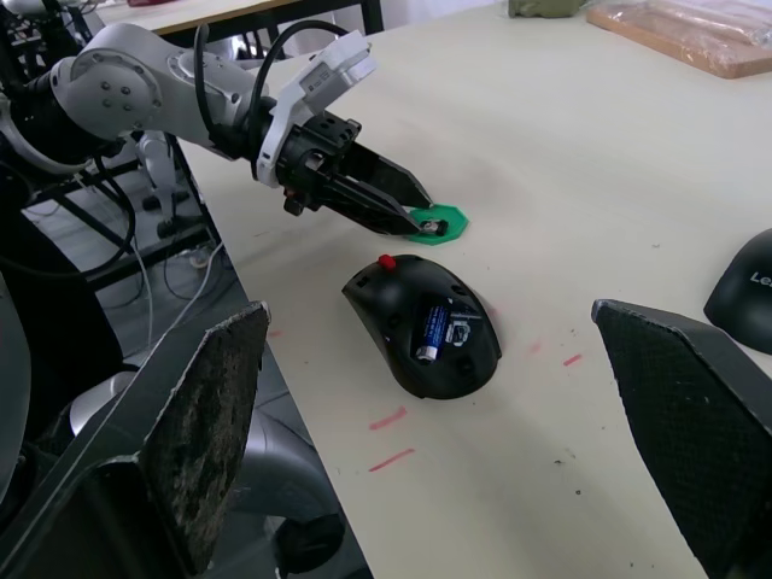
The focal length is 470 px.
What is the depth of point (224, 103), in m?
0.301
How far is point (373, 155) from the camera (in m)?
0.340
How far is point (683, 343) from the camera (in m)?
0.072
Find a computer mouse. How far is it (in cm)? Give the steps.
Location: (430, 326)
Edges: (381, 352), (474, 295)
Size in the image = √((474 − 381)² + (352 − 295)²) = 109 px
Physical size ≈ 5.9 cm
Depth = focal length × physical size ÷ size in the image = 470 × 5.9 ÷ 109 = 25.4 cm
